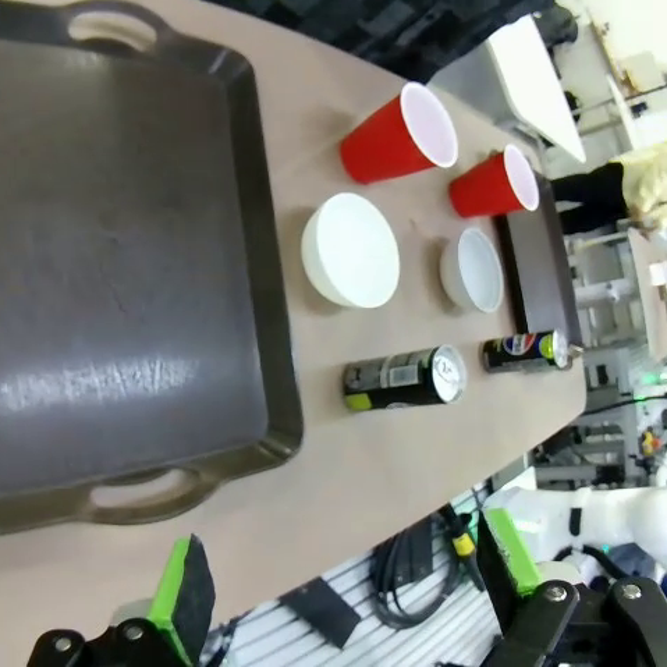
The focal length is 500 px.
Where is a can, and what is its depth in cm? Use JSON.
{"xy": [428, 375], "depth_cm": 41.9}
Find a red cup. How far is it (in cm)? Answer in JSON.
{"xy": [410, 137], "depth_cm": 44.8}
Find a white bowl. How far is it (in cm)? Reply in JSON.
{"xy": [472, 273], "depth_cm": 64.0}
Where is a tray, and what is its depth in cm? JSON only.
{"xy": [110, 340], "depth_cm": 35.0}
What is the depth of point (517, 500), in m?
0.905
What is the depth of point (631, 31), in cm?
227.3
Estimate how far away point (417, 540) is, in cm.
73.2
